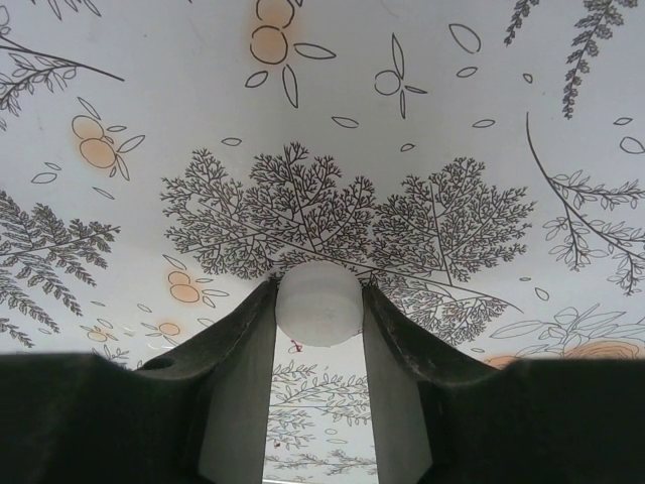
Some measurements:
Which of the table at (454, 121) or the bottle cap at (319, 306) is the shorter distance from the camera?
The table is nearer.
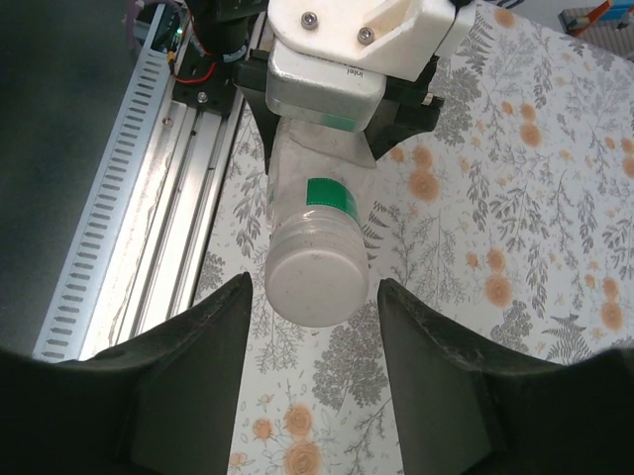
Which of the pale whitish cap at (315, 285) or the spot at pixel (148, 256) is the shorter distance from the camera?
The pale whitish cap at (315, 285) is nearer.
